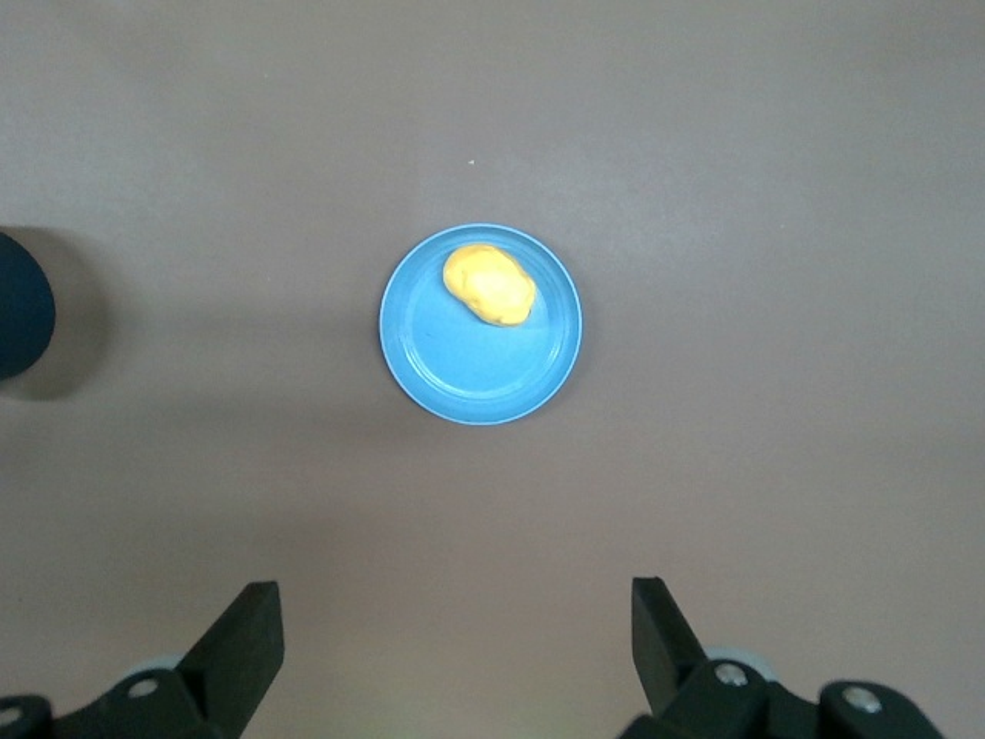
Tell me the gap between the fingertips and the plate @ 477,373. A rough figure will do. Approximately 44 cm.
